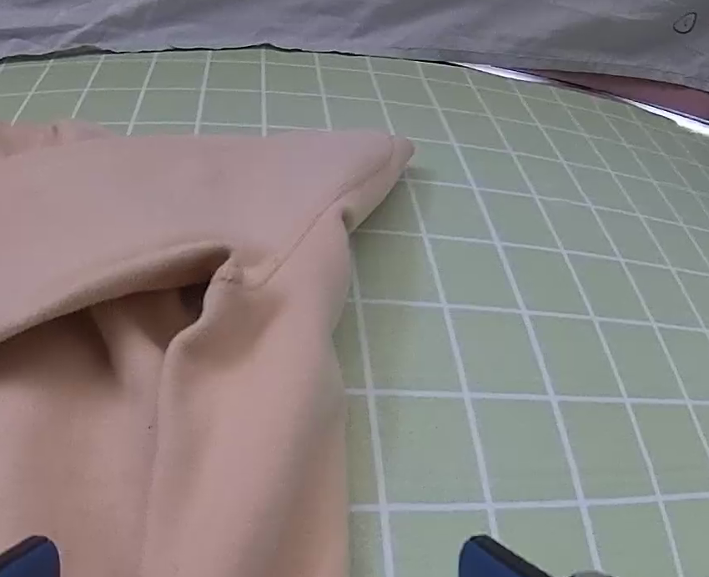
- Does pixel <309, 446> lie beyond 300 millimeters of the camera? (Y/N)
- N
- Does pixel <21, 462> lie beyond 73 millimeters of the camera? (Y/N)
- Y
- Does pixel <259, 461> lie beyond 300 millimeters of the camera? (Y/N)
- N
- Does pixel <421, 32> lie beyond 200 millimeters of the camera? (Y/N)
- Y
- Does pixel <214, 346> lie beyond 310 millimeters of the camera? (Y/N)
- N
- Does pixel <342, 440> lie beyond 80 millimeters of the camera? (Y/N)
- Y
